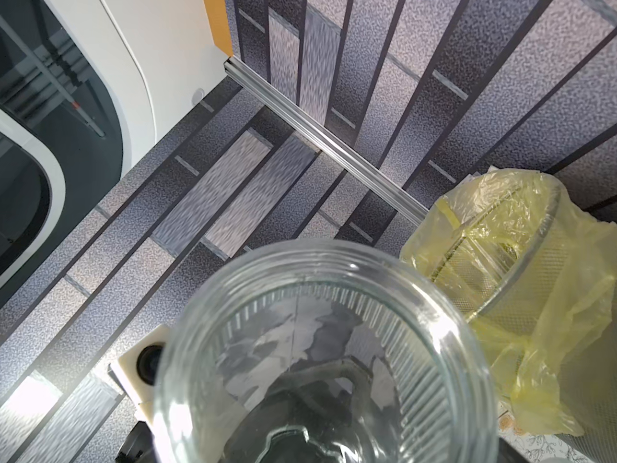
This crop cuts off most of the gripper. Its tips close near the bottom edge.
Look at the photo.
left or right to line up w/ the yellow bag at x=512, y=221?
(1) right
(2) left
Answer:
1
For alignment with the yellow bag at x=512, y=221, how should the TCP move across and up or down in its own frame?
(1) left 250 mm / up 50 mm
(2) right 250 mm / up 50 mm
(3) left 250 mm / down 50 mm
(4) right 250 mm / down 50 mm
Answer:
4
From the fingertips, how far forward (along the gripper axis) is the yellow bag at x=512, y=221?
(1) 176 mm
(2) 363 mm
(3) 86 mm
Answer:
2
